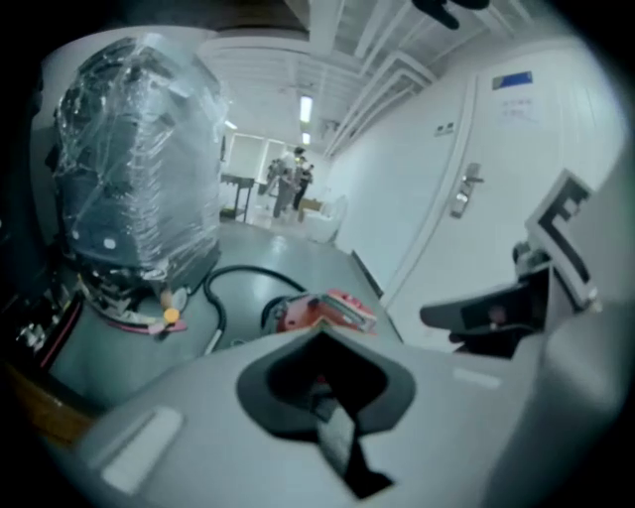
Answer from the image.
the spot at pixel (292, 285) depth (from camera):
1005 millimetres
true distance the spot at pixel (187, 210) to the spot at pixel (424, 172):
1491 millimetres
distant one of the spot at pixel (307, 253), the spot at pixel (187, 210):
the spot at pixel (307, 253)
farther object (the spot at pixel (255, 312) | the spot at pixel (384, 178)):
the spot at pixel (384, 178)
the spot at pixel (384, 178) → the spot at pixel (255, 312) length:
1790 millimetres
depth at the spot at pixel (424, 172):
931 millimetres
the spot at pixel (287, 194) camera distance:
3209 millimetres
